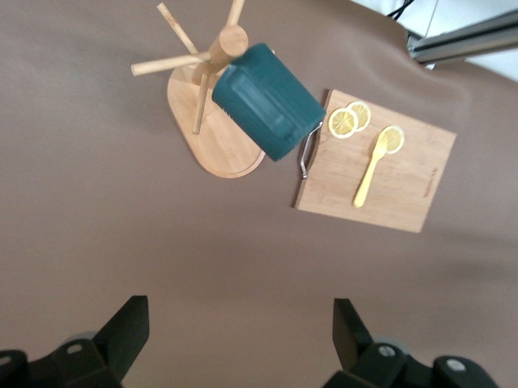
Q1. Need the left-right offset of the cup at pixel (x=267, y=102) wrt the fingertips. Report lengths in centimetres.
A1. right by 1.5

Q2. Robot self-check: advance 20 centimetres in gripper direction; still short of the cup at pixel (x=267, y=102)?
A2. No

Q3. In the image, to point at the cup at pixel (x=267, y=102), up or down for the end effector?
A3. up

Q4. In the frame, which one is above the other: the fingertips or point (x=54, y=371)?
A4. The fingertips

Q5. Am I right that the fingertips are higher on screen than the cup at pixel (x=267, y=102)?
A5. No

